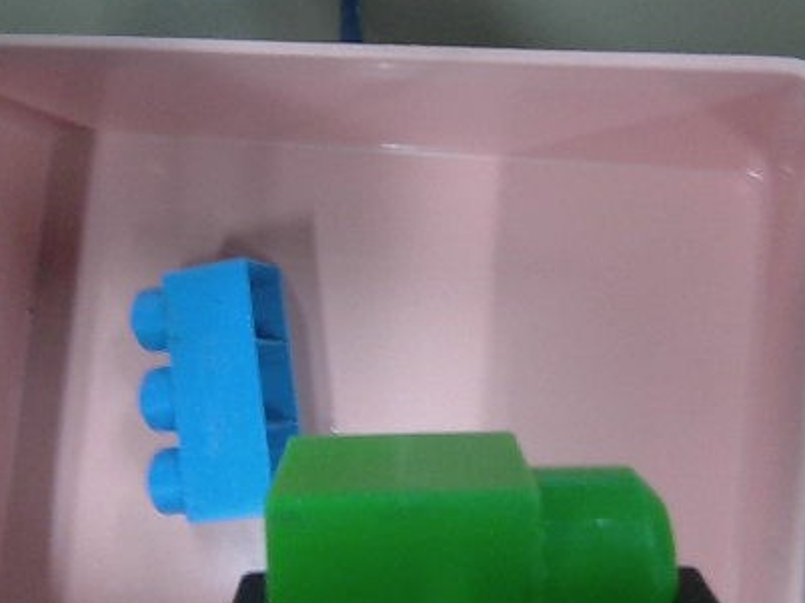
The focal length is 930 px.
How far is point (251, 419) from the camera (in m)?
0.341
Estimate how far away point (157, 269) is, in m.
0.397
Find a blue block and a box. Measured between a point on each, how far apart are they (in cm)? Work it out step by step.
Blue block: at (219, 319), depth ≈ 34.7 cm
Box: at (569, 249), depth ≈ 34.8 cm
Offset across the image ≈ 13.4 cm
Depth offset = 34.8 − 34.7 = 0.1 cm
Distance = √(offset across the image² + depth offset²) = √(13.4² + 0.1²) = 13.4 cm
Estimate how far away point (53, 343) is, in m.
0.408
